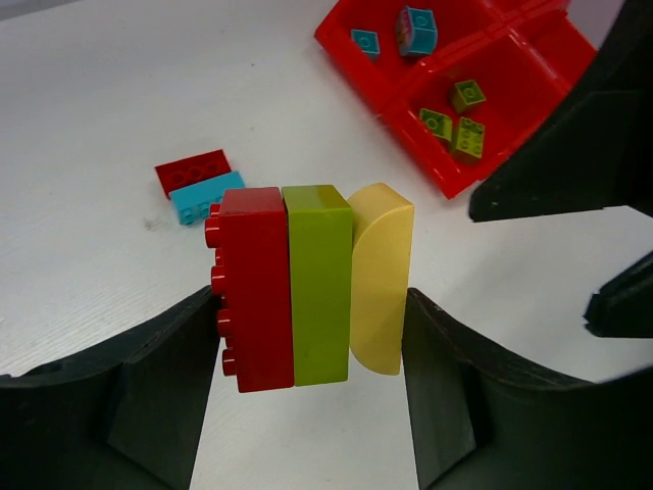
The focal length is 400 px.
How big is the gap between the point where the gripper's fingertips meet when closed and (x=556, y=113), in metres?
0.125

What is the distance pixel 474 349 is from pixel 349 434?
28.6cm

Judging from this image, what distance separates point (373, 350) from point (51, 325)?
0.290 meters

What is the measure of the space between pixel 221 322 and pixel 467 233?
1.208 ft

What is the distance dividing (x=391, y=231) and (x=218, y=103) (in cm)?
35.1

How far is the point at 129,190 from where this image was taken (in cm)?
36.0

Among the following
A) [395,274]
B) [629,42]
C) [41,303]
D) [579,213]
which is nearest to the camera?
[395,274]

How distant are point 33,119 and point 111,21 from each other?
0.138m

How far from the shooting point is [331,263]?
0.120 m

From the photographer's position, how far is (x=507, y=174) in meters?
0.164

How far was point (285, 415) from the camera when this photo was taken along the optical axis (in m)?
0.332

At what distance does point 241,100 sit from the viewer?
420mm

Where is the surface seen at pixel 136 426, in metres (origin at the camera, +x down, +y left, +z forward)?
(0.036, 0.038, 0.081)

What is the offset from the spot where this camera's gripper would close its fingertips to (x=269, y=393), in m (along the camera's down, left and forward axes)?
(0.103, 0.039, 0.185)

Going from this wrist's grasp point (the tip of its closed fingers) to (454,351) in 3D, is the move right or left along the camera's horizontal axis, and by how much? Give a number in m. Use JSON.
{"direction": "right", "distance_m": 0.034}

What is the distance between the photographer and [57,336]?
0.309 metres

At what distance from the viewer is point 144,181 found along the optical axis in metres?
0.366

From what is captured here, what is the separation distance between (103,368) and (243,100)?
39.3cm

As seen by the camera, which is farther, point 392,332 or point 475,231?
point 475,231

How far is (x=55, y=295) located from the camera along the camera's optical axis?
31.8cm

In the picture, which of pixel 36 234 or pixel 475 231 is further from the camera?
pixel 475 231

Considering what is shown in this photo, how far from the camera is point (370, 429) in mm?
346

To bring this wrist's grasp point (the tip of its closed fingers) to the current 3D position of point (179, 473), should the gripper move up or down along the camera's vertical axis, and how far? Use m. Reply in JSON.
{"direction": "down", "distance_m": 0.042}

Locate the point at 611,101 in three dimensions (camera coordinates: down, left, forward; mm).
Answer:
(-58, -113, 154)

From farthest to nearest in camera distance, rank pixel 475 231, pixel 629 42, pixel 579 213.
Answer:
pixel 579 213 > pixel 475 231 > pixel 629 42

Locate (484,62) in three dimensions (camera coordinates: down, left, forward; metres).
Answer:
(-0.222, -0.191, 0.466)

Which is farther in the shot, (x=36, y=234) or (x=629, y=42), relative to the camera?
(x=36, y=234)
